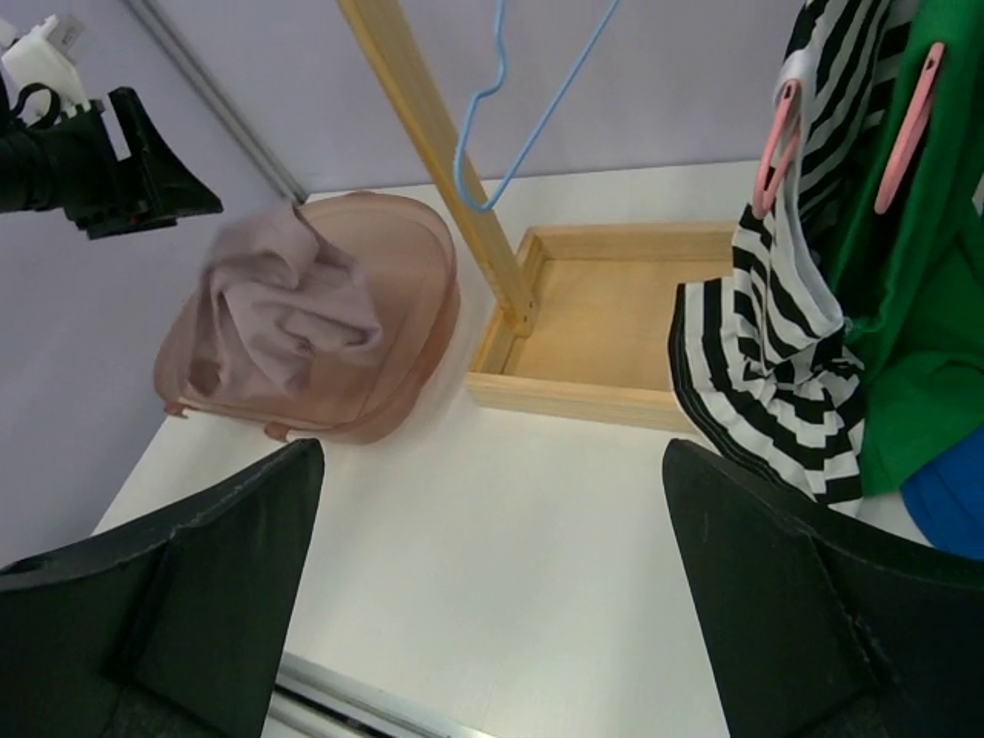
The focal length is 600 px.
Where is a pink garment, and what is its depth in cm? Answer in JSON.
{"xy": [282, 299], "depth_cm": 61.9}
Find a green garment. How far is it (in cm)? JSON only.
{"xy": [903, 268], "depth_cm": 34.6}
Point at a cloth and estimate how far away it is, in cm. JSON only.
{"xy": [944, 492], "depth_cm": 46.0}
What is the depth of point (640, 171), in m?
0.82
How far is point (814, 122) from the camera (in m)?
0.29
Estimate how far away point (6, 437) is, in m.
0.76
